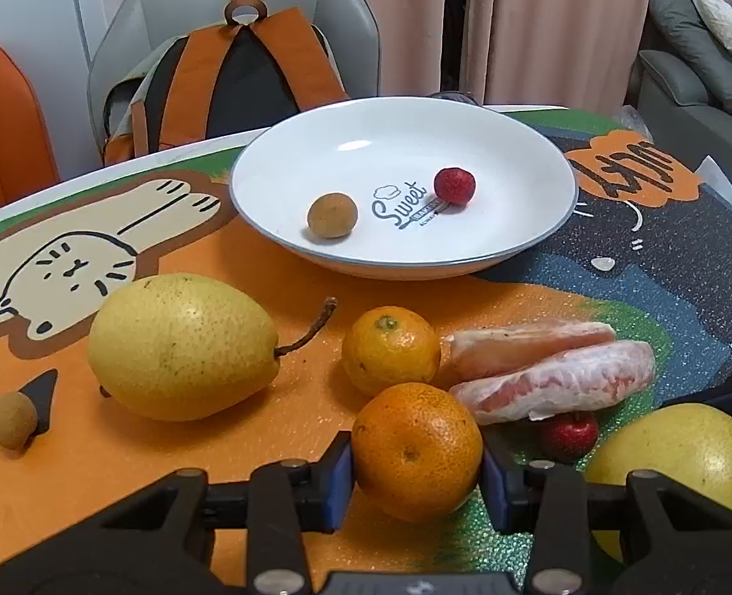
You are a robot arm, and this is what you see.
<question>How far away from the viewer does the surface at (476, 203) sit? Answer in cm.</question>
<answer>29.9 centimeters</answer>
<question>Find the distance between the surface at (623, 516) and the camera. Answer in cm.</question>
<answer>8.7 centimeters</answer>
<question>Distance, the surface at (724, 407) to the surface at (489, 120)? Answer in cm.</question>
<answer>26.2 centimeters</answer>
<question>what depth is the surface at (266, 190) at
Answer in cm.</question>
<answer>28.2 centimeters</answer>
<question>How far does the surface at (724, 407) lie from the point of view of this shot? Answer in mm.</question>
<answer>134 millimeters</answer>
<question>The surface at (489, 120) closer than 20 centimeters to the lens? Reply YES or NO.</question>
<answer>NO</answer>
